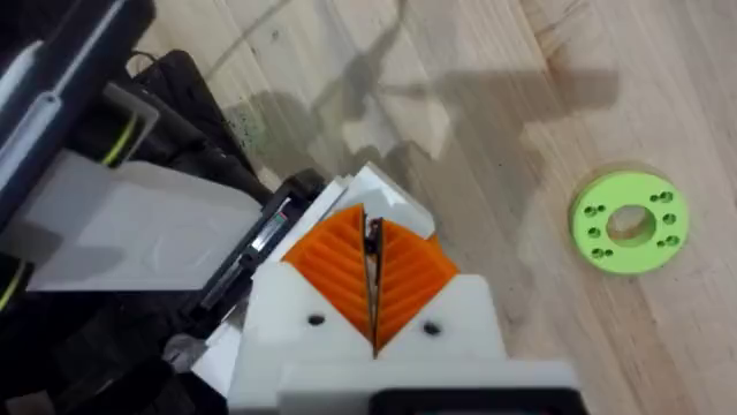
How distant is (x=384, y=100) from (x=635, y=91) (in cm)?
20.8

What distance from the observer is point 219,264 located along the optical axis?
21.2 cm

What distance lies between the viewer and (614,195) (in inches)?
13.66

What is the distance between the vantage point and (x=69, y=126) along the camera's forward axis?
4.15 inches

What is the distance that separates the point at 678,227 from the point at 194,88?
447mm

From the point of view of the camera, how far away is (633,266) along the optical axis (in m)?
0.357

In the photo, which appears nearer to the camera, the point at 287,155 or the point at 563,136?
the point at 563,136

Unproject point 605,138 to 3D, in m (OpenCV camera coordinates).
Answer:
(0.196, -0.053, 0.357)

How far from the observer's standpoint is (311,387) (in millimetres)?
97

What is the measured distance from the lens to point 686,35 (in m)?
0.329

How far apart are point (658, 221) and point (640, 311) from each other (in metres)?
0.093

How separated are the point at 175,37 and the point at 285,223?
0.295 m

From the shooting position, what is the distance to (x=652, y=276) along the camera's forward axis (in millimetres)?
375

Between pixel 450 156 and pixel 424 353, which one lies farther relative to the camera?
pixel 450 156

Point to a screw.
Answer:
(373, 235)

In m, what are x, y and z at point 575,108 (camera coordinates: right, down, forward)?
(0.170, -0.078, 0.356)

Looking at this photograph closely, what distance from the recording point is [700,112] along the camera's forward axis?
1.114ft

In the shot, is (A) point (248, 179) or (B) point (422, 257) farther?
(A) point (248, 179)
